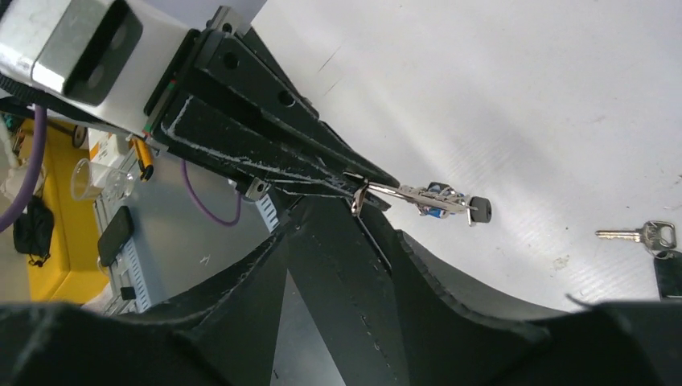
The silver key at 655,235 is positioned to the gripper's right.
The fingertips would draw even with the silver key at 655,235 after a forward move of 7.6 cm.
